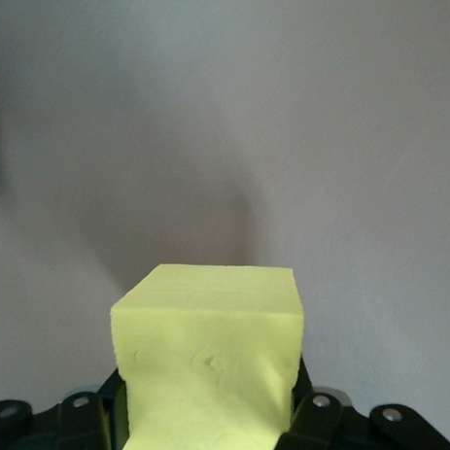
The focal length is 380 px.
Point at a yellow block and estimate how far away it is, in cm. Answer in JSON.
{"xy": [208, 335], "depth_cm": 11.9}
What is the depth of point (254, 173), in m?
0.21
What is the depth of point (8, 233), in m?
0.21
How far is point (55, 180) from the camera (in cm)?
20.4
